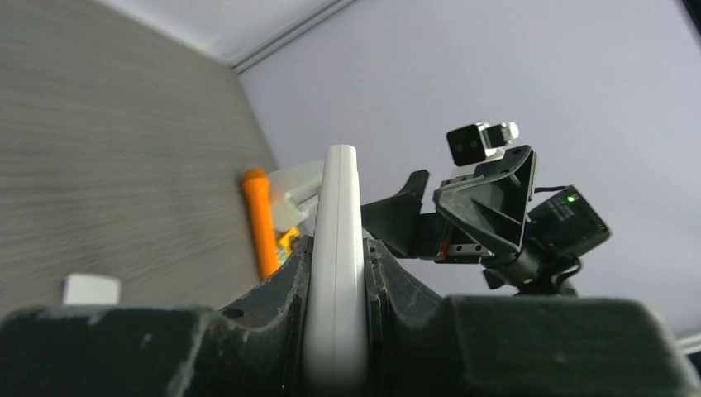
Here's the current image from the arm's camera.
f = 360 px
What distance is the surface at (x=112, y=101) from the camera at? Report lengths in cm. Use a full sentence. From where the picture was taken, the surface at (x=112, y=101) is about 48 cm away.
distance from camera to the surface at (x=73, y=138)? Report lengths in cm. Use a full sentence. The range from the camera to the surface at (x=73, y=138) is 40 cm.
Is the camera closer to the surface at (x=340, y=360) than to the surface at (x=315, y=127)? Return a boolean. True
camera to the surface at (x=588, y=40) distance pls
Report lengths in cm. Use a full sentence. The distance from the camera to the surface at (x=588, y=40) is 76 cm.
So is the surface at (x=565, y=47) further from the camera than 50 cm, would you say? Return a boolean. True
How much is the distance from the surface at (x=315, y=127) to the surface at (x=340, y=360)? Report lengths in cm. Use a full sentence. Going straight from the surface at (x=315, y=127) to the surface at (x=340, y=360) covers 87 cm.
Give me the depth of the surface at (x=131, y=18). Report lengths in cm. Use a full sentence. The distance from the camera to the surface at (x=131, y=18) is 60 cm.
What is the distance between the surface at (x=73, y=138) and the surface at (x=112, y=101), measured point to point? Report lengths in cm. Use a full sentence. The surface at (x=112, y=101) lies at a distance from the surface at (x=73, y=138) of about 10 cm.
